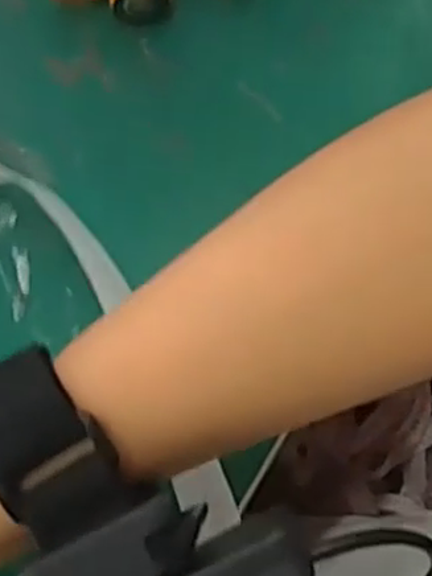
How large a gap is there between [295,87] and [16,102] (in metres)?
0.100

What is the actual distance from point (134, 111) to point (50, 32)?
0.144 ft

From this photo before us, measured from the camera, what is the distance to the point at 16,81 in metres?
0.315

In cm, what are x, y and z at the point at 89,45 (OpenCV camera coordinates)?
(-4.6, -8.8, 32.3)

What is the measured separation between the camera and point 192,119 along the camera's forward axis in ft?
1.030

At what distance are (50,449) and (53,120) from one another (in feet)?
0.532

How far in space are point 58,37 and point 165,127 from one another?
0.053 m

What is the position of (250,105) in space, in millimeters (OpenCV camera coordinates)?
(12, -65, 313)

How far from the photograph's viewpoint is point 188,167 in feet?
1.004

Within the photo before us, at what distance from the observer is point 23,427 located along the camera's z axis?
178 millimetres

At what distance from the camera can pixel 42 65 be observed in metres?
0.318

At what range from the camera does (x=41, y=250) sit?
296 millimetres

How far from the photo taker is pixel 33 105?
312mm

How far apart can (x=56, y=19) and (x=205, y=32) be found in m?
0.055

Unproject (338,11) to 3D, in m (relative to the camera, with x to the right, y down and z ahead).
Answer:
(0.046, -0.102, 0.326)

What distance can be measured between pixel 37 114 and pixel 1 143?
0.68 inches

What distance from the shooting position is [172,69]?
32.1 centimetres

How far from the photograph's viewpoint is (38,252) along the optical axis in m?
0.296
